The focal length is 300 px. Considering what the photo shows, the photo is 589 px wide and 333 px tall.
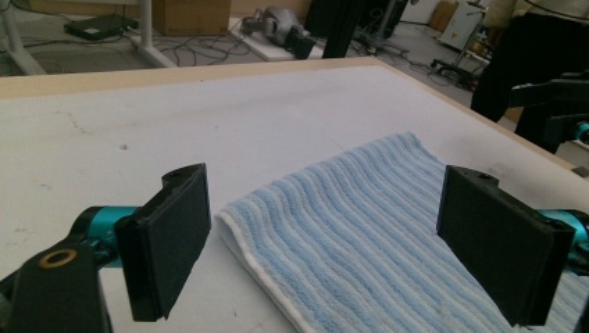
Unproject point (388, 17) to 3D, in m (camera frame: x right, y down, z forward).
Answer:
(1.032, -1.608, 3.245)

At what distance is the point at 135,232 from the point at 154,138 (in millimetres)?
213

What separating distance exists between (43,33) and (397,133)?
2.082 metres

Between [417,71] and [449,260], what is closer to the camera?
[449,260]

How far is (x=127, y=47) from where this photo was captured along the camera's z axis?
1.767m

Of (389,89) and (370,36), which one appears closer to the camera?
(389,89)

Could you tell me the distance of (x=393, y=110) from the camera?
1.461ft

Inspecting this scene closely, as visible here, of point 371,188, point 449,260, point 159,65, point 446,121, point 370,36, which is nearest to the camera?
point 449,260

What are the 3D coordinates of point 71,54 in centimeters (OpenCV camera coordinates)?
(-114.6, -57.3, 154.2)

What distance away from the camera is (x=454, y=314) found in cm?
19.7

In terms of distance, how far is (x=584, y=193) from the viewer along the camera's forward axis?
406 mm

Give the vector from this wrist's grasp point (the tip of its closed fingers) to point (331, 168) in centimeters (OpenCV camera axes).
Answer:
(2.4, -0.4, 15.9)

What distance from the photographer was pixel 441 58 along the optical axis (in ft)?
11.238

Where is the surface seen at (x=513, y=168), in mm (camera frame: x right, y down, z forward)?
(297, 4, 402)

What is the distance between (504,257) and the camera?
73mm

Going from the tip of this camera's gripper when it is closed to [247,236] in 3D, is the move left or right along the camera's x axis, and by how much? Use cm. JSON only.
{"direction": "left", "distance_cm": 4.0}

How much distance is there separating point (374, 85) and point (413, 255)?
35.1 centimetres

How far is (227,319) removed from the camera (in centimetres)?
15.8

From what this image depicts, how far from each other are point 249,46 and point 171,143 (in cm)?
215.2

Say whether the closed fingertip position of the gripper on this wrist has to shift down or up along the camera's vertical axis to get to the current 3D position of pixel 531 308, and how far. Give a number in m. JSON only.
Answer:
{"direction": "down", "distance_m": 0.025}

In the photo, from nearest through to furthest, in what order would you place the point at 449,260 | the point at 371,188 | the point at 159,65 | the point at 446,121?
the point at 449,260 → the point at 371,188 → the point at 446,121 → the point at 159,65

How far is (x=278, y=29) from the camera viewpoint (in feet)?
7.389

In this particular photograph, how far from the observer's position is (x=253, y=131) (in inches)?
11.92

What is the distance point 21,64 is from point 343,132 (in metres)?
1.601

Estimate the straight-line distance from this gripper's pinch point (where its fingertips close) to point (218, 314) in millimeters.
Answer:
99

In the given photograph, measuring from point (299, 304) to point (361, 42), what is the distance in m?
3.342

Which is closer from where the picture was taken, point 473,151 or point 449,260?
point 449,260
